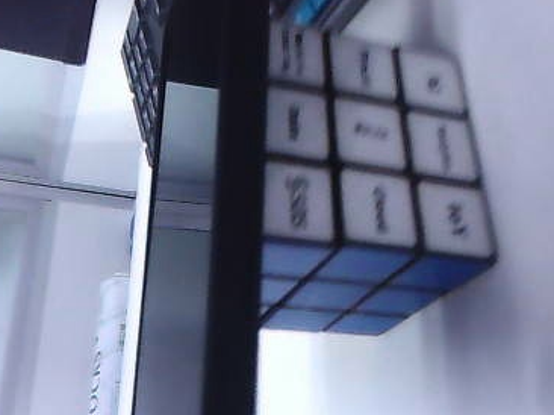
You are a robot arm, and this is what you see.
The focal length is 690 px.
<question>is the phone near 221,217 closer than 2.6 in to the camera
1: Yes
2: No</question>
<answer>2</answer>
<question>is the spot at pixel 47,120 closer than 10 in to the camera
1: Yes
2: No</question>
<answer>2</answer>
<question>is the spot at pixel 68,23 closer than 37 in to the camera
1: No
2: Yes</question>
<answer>2</answer>
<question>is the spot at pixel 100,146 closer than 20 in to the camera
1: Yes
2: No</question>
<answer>2</answer>
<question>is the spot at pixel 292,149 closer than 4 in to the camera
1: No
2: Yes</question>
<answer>1</answer>
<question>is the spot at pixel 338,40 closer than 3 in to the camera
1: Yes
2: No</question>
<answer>2</answer>
